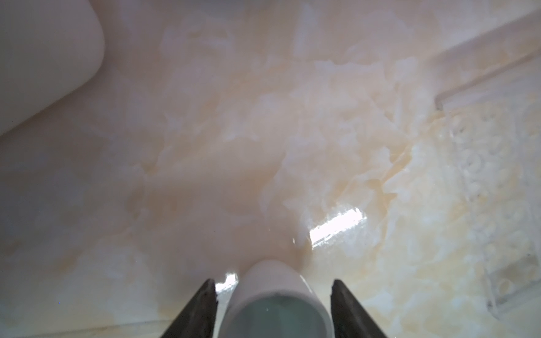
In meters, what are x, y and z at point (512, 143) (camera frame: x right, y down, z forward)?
(0.140, -0.014, 0.118)

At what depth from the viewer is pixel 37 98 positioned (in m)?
0.097

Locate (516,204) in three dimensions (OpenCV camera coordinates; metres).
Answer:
(0.147, 0.020, 0.122)

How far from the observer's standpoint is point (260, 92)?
0.344ft

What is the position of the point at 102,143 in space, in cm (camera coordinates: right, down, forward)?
(-8.1, -1.1, 10.1)

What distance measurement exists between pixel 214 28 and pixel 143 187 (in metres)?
0.081

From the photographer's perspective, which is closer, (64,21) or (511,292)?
(64,21)

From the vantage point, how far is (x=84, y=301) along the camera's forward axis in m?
0.107

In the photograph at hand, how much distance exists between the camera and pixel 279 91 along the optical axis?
0.347ft

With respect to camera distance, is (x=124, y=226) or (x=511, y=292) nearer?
(x=124, y=226)

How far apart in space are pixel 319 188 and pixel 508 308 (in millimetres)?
146

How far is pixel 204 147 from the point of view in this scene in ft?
0.345

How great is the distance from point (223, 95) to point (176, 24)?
36 millimetres

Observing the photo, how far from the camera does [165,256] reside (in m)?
0.109

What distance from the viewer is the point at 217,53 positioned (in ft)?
0.334

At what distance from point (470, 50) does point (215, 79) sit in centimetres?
13.7

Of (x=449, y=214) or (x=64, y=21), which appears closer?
(x=64, y=21)

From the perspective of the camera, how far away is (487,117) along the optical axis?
116 millimetres

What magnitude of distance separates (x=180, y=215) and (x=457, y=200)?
0.513 feet

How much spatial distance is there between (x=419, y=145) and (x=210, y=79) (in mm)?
117

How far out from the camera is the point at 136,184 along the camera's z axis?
0.104 meters
